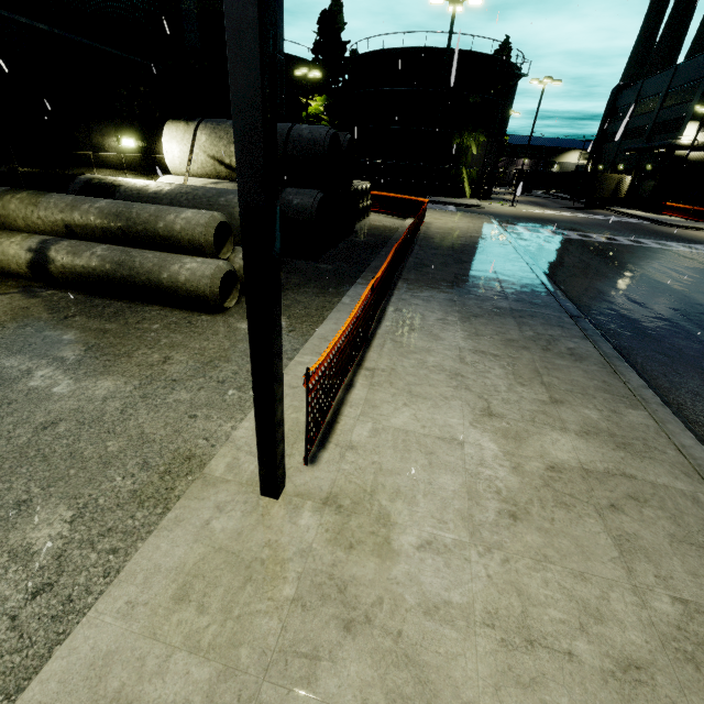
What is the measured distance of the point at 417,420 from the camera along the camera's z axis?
4289 mm

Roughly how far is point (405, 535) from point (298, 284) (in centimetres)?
707

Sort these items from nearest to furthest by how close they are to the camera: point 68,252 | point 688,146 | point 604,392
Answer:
point 604,392 < point 68,252 < point 688,146

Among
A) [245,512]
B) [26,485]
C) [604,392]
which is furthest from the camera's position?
[604,392]

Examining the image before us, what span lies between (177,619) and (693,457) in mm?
5379

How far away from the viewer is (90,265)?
276 inches

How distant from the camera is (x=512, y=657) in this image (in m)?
2.26

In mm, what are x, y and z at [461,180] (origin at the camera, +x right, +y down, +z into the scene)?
(11476, -17934, 36906)

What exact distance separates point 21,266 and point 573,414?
10.6 metres

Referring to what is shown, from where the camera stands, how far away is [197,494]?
315 centimetres

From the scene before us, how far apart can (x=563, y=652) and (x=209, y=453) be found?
3.38 meters

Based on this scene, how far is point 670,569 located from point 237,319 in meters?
6.69

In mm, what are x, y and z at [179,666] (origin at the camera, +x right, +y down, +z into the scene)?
(-1030, 1878, 2105)

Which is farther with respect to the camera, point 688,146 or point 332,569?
point 688,146

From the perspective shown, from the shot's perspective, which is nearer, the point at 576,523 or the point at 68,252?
the point at 576,523

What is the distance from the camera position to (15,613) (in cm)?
240

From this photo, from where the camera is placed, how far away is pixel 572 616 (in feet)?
8.20

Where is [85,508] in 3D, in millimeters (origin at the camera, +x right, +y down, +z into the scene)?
(-2358, 1386, 3111)

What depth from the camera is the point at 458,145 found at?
35094 mm

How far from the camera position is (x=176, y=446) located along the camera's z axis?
384 centimetres

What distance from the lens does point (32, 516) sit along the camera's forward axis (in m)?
3.01

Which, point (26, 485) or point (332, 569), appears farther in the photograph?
point (26, 485)

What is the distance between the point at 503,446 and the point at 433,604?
2.02m
